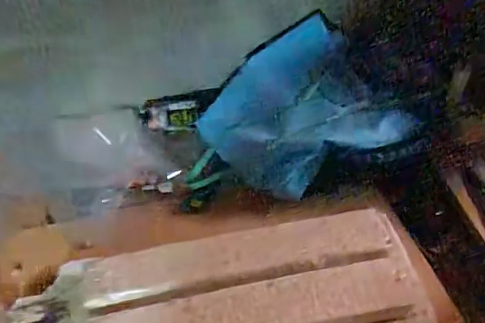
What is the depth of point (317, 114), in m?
0.686
